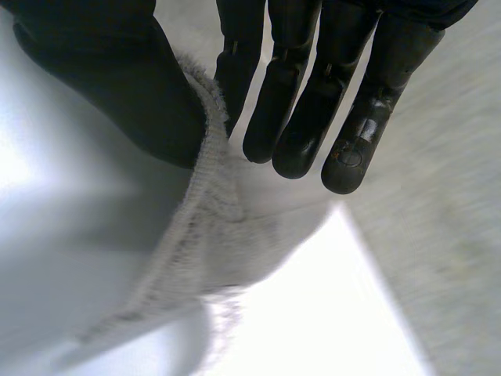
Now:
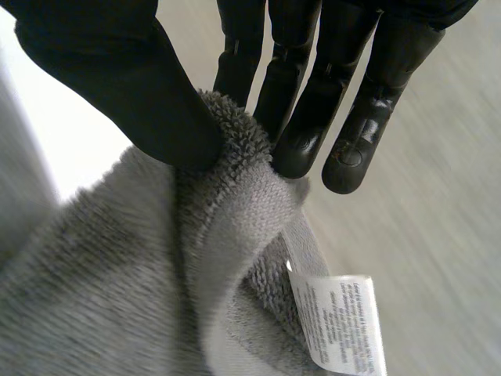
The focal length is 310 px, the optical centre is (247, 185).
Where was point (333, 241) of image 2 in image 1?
[429, 193]
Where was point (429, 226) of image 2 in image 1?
out of view
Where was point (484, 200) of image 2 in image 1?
out of view
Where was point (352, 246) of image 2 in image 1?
[455, 198]
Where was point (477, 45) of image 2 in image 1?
out of view
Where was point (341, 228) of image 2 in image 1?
[440, 177]
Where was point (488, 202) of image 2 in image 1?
out of view
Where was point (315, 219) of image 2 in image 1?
[408, 169]
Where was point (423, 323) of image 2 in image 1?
out of view
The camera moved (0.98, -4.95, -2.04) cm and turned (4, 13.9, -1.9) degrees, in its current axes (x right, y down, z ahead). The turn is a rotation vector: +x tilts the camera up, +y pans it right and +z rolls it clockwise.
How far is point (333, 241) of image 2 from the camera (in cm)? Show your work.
In image 1: (429, 193)
Lens distortion: small
With the camera's turn undone = (429, 193) rotated by (-4, -13.9, 1.9) degrees = (339, 217)
Shift in y = 217 - 241 = -24 px
Pixels from centre = 217 - 185 = 32 px
Depth = (focal length * move down - pixels from centre * move ahead) / shift = (310 * (-4.95) - 32 * (-2.04)) / (-24) = (-1534.5 - (-65.28)) / (-24) = -1469.22 / (-24) = 61.2 cm
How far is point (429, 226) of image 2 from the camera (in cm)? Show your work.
In image 1: out of view, so can't triangulate
Depth by eye ~ 56.0 cm
